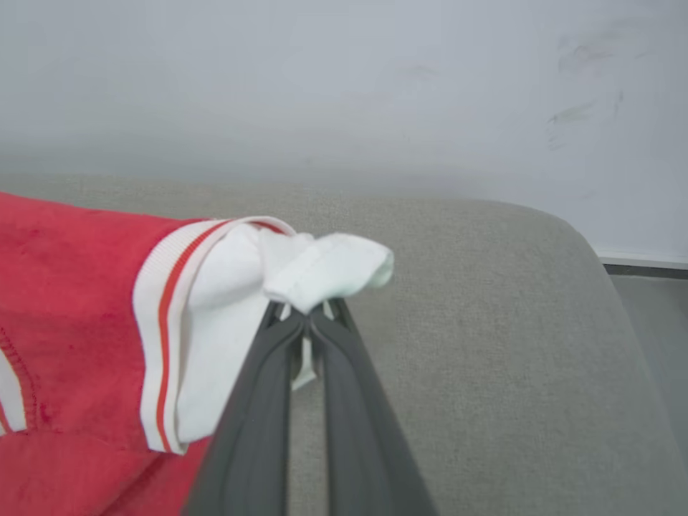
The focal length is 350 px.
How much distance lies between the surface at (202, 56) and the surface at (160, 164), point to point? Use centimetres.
I'd say 21.2 centimetres.
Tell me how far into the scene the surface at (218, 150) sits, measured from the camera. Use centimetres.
53.6 centimetres or so.
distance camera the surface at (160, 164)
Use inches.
Estimated at 21.7 inches.
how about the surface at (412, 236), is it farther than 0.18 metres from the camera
Yep
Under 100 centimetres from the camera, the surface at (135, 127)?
Yep
